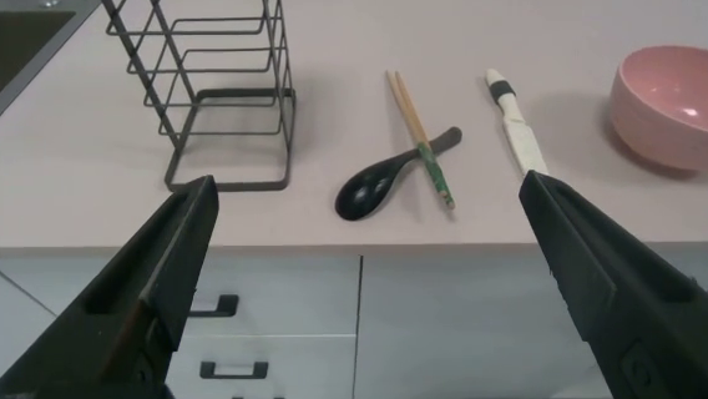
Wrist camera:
**the depth at the surface at (122, 196)?**
About 356 millimetres from the camera.

**The surface at (638, 322) — depth?**
Around 78 millimetres.

**distance camera the surface at (397, 208)**
359 millimetres.

**Give me the range from the camera to the surface at (505, 197).**
That's 374 millimetres.

**Determine whether the surface at (420, 132) is located at a distance greater than 520 millimetres from the camera. (Y/N)**
N

**What is the depth value of the surface at (502, 327)?**
It's 524 millimetres away.

**How far away from the viewer does the surface at (504, 259) sit?**
379 millimetres from the camera.

